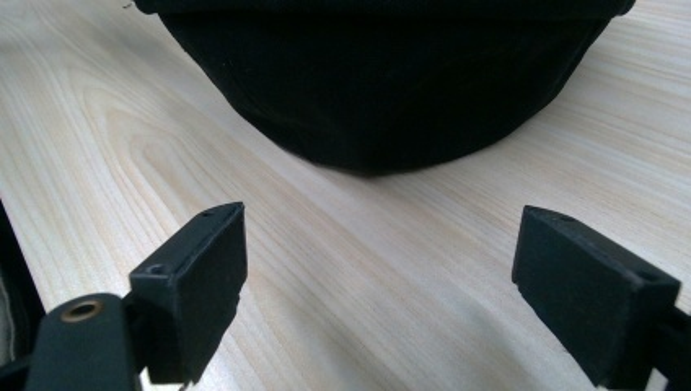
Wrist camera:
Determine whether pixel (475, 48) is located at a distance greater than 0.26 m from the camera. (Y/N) N
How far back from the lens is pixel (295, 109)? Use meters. 0.130 m
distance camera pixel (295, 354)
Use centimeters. 11.8 cm
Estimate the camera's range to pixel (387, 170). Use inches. 6.1 in
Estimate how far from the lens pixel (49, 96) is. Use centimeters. 24.3 cm
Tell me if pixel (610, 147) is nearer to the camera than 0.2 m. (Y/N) Y
